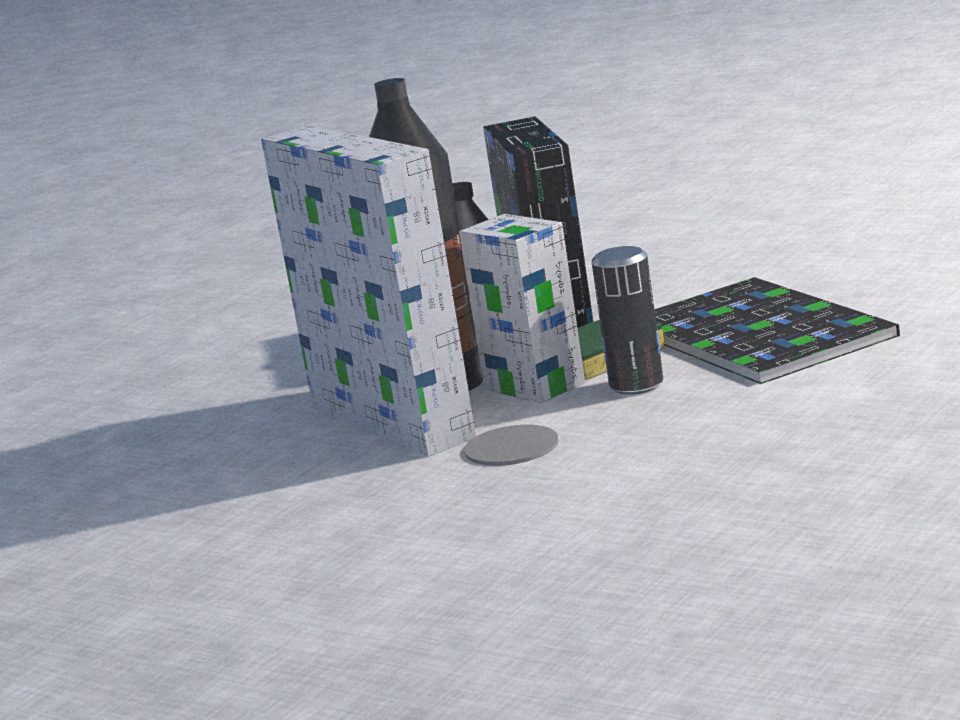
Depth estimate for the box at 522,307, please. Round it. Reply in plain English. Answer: Looks like 194 cm.
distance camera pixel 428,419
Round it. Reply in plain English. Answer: Close to 188 cm.
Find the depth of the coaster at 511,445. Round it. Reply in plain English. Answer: 187 cm from the camera.
